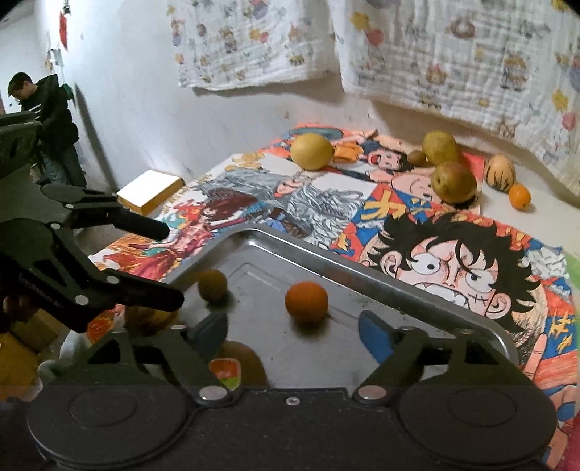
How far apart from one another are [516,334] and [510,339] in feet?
0.074

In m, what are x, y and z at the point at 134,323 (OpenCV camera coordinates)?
(-0.126, 0.059, 0.183)

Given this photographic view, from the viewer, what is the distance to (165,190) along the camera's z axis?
3.286ft

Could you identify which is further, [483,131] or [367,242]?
[483,131]

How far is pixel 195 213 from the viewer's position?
1.109 feet

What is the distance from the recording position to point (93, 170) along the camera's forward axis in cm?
226.6

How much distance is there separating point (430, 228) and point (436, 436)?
267 millimetres

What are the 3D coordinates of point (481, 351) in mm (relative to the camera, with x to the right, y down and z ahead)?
(61, 33, 68)

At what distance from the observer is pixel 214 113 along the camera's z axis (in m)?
0.673

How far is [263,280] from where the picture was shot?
24.9 cm

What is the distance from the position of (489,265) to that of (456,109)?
0.241m

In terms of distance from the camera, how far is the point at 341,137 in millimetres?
460

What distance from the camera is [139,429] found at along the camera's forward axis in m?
0.037

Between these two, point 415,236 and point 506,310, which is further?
point 415,236

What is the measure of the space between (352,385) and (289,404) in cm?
13.7

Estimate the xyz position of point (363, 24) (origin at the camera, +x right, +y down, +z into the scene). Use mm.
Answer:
(96, -308, 267)

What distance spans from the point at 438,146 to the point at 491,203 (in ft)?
0.368

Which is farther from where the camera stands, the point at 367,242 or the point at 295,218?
the point at 295,218

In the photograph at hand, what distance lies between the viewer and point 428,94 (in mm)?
313

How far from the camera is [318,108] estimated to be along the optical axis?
0.484m

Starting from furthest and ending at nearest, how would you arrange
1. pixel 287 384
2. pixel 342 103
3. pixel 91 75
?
pixel 91 75, pixel 342 103, pixel 287 384

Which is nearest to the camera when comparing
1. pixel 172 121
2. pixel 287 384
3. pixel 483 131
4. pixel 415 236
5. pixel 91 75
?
pixel 287 384

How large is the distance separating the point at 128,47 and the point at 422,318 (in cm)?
122.9
